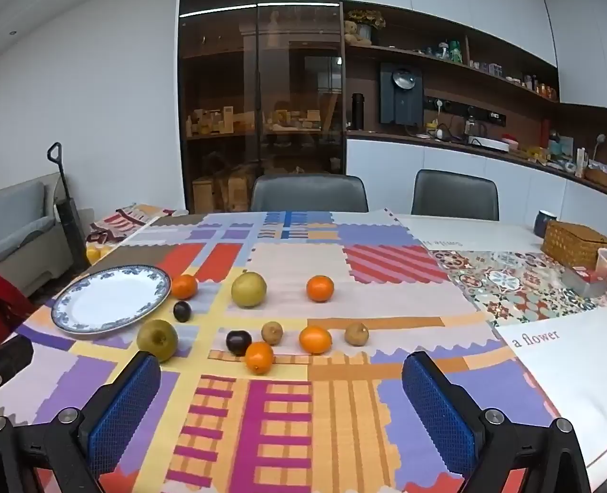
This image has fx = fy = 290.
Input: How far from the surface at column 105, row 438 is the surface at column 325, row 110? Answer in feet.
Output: approximately 5.0 feet
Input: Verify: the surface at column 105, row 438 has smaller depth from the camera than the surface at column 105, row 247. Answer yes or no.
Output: yes
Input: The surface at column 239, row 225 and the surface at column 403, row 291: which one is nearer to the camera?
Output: the surface at column 403, row 291
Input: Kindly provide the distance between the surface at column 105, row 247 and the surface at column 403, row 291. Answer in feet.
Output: approximately 4.6 feet
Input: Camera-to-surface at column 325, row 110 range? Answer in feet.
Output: approximately 4.6 feet
